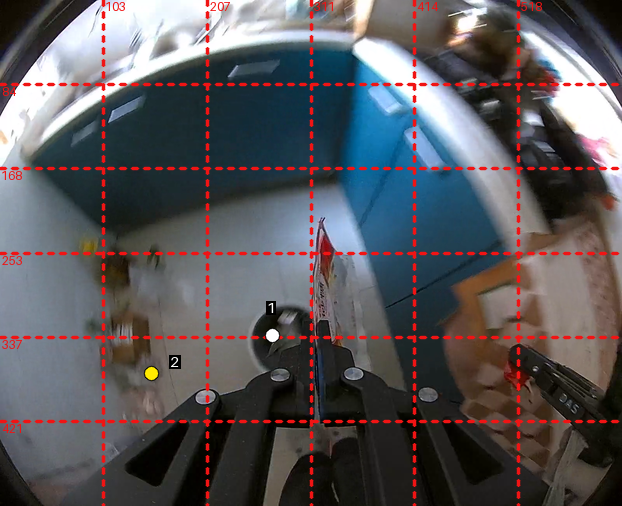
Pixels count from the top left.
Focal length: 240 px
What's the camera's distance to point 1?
77.2 cm.

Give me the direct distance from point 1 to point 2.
59.1 cm.

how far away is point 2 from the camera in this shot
75.9 cm.

